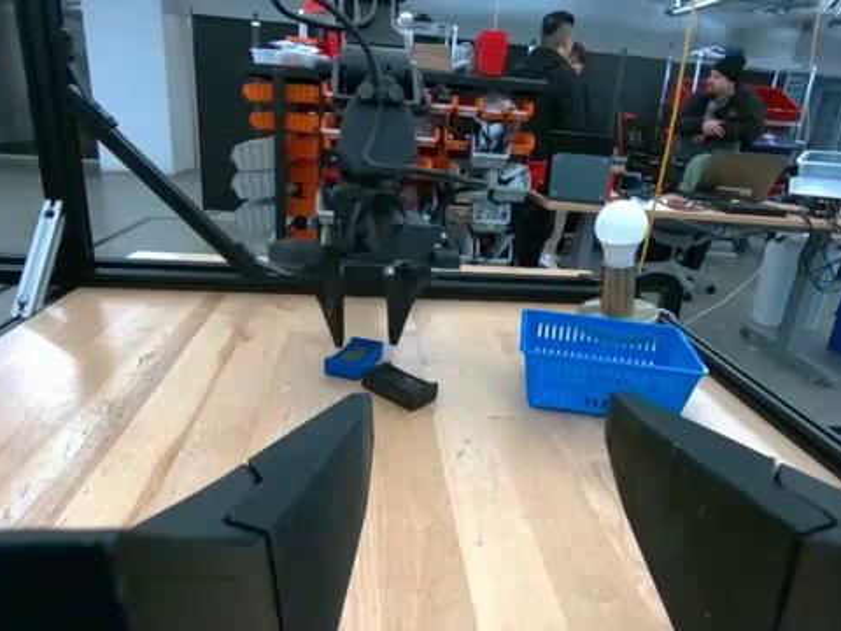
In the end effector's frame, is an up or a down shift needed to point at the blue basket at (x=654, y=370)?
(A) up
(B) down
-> (B) down
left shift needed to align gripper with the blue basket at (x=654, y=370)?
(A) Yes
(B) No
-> (B) No
